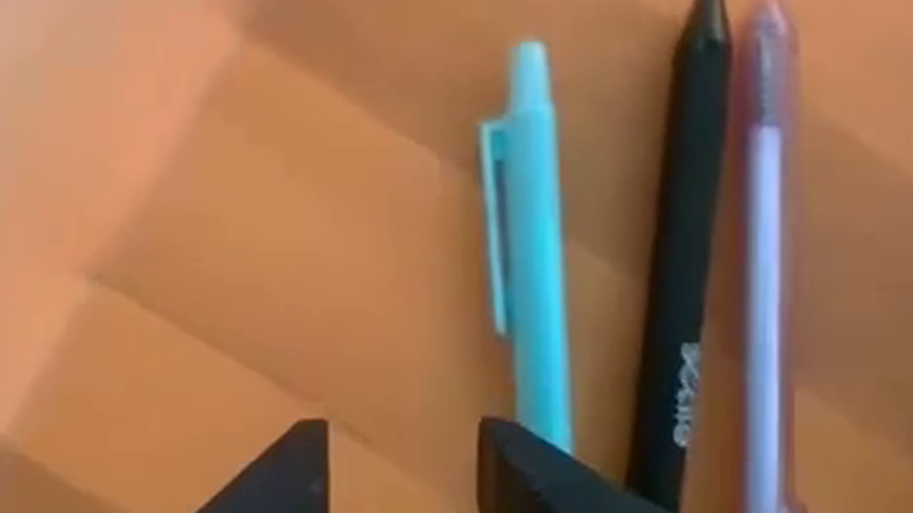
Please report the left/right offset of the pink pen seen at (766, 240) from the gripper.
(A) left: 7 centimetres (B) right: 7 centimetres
B
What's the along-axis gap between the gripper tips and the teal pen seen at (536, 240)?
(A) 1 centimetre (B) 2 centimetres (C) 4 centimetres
C
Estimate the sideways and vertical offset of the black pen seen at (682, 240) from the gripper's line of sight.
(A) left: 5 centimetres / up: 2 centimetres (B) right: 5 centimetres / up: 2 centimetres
B
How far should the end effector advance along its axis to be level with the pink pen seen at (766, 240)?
4 centimetres
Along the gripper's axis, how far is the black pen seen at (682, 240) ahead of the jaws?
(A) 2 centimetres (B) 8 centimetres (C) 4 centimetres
C
